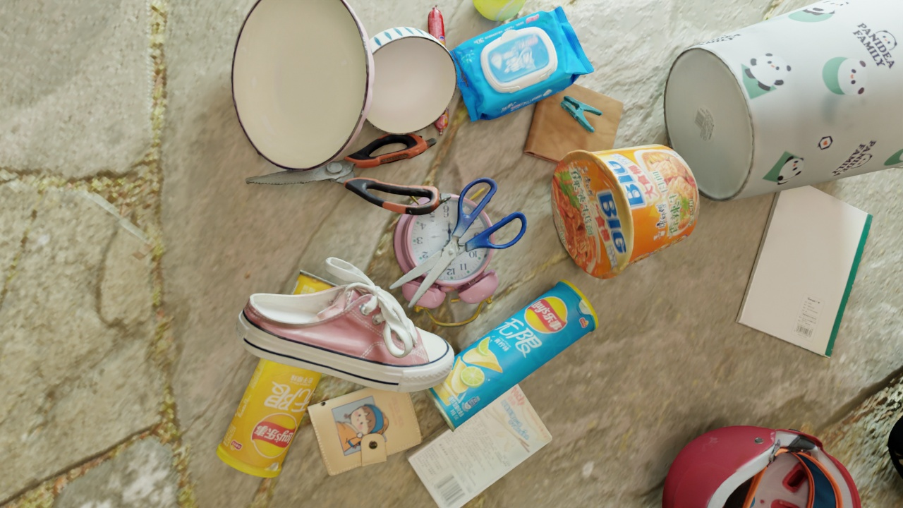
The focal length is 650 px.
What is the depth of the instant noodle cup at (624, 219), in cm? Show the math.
Opposite edges: (551, 211), (698, 211)
Real size across the line of sight: about 17.0 cm
Size in pixels = 698 - 551 = 147 px
Distance = focal length * real size / size in pixels = 650 * 17.0 / 147 = 75.2 cm
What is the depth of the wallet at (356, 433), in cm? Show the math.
Opposite edges: (317, 442), (415, 412)
Real size across the line of sight: about 11.7 cm
Size in pixels = sqrt((415 - 317)^2 + (442 - 412)^2) = 102 px
Distance = focal length * real size / size in pixels = 650 * 11.7 / 102 = 74.6 cm
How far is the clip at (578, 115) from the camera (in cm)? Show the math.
Opposite edges: (563, 97), (601, 115)
Real size across the line of sight: about 5.1 cm
Size in pixels = sqrt((601 - 563)^2 + (115 - 97)^2) = 42 px
Distance = focal length * real size / size in pixels = 650 * 5.1 / 42 = 78.9 cm
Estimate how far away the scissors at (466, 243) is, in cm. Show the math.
Opposite edges: (394, 232), (525, 232)
Real size across the line of sight: about 14.4 cm
Size in pixels = 525 - 394 = 131 px
Distance = focal length * real size / size in pixels = 650 * 14.4 / 131 = 71.5 cm
